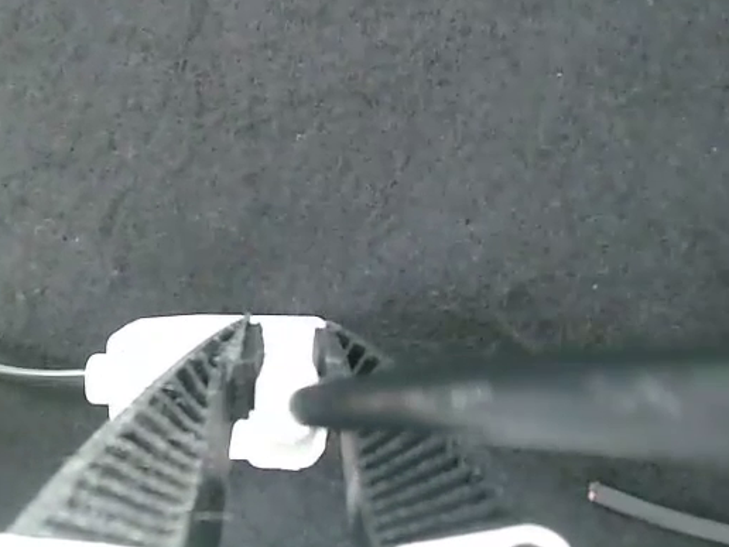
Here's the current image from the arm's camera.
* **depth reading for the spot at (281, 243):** 15.8 centimeters
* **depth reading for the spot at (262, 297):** 16.1 centimeters
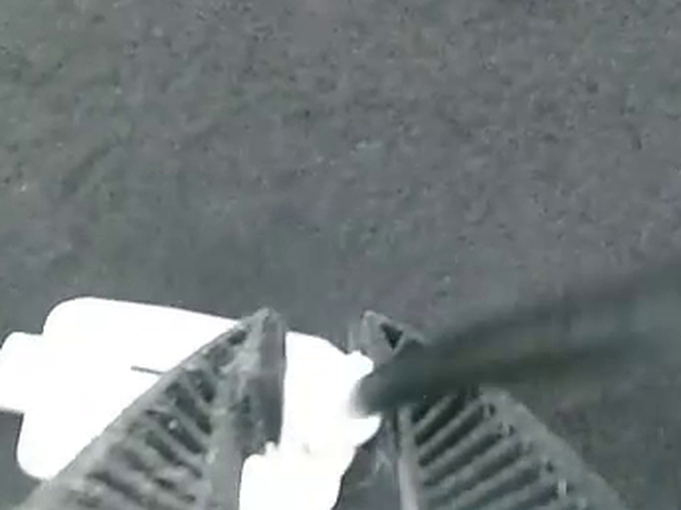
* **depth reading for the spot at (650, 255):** 16.8 centimeters
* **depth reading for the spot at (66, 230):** 17.1 centimeters
